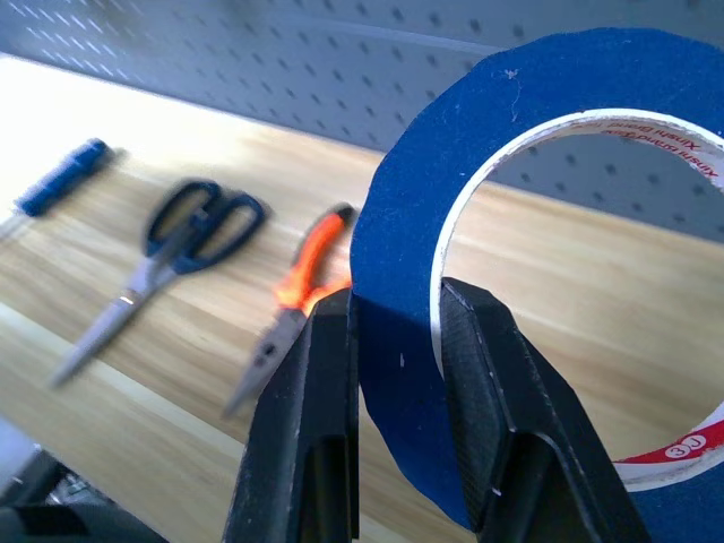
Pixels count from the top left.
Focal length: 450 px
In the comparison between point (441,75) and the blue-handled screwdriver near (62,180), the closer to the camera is point (441,75).
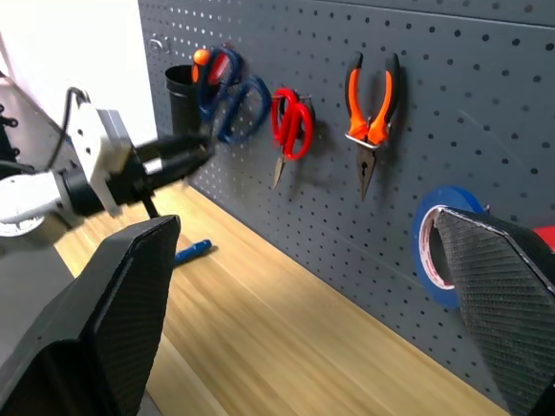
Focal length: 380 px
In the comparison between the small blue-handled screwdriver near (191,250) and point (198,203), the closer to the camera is the small blue-handled screwdriver near (191,250).
